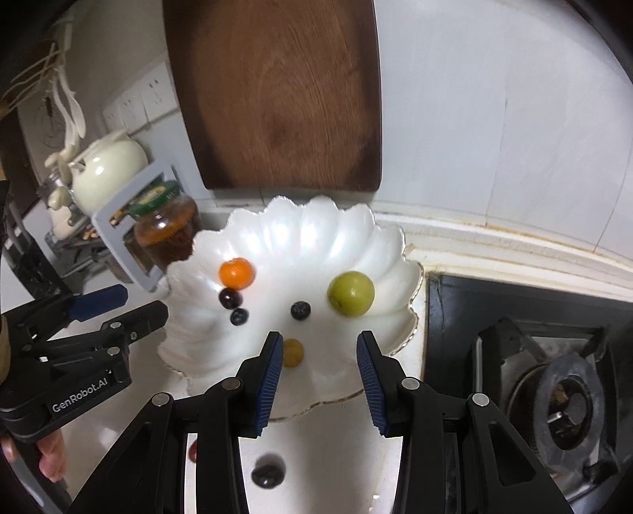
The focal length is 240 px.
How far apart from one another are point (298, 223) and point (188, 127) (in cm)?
22.2

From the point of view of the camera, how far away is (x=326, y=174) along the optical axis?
0.27 metres

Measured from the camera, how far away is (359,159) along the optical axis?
0.809ft

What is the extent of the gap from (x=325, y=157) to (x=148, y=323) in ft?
0.79

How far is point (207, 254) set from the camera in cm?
30.4

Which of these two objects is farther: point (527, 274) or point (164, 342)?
point (527, 274)

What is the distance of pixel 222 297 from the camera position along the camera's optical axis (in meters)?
0.28

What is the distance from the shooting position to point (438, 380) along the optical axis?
0.660ft

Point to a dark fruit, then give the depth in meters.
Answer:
[268, 475], 0.144 meters

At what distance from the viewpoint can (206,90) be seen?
0.22 metres

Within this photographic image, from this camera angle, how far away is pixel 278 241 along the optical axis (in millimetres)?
341

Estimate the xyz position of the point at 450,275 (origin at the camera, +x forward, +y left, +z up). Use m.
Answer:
(0.286, -0.170, -0.005)

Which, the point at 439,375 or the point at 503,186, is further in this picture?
the point at 503,186

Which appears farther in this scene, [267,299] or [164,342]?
[267,299]

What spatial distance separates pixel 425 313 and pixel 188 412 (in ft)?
0.84

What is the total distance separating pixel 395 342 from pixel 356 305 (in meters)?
0.06

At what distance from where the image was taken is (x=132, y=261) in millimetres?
290

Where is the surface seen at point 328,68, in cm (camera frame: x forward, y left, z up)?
(18.1, -0.8, 20.2)
